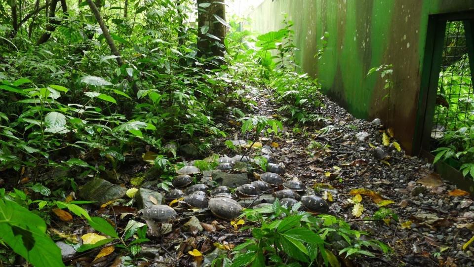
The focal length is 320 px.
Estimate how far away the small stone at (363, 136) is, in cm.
392.6
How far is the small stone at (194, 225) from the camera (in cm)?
229.9
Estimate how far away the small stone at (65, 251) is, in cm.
195.5
